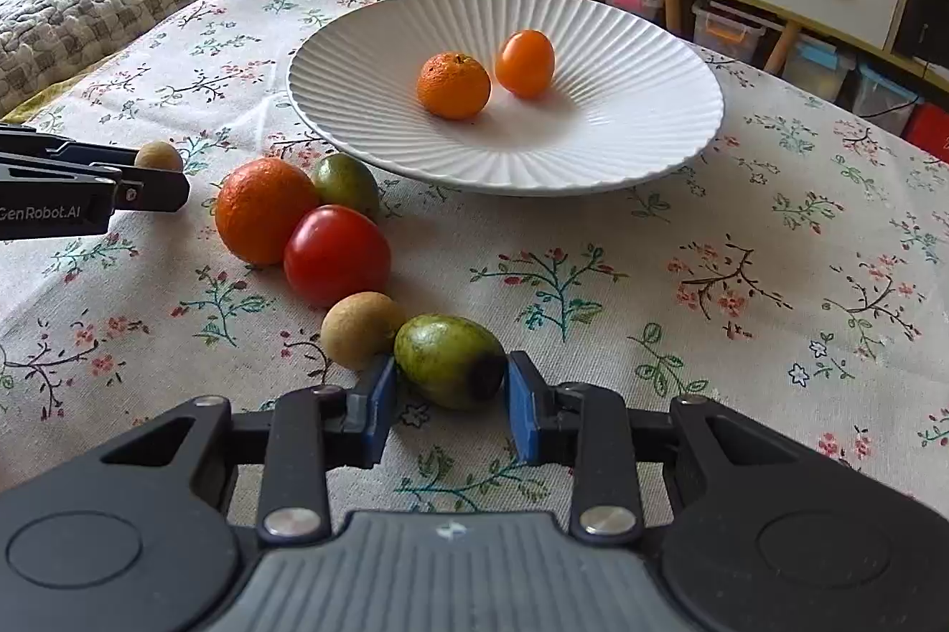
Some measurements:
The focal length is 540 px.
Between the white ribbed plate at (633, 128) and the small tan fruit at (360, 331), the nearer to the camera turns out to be the small tan fruit.
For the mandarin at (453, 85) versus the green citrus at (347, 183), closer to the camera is the green citrus.
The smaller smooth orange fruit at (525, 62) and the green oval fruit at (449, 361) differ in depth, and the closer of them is the green oval fruit.
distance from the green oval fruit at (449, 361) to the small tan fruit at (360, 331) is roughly 3.8 cm
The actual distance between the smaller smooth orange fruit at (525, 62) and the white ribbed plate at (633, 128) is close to 7.1 cm.
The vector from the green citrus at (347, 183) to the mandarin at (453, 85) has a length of 7.9 cm.
